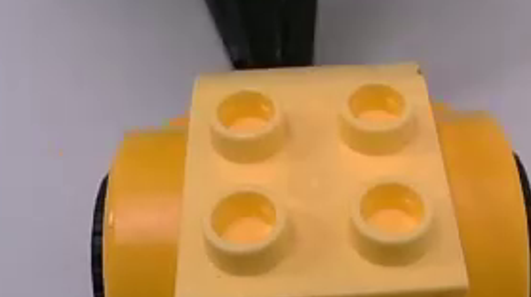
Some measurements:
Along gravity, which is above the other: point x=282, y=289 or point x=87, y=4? Point x=282, y=289 is higher.
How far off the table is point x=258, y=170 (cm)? It's 4.0cm up.
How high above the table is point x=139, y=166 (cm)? Its height is 3.4cm.
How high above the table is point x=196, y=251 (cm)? Its height is 4.0cm.
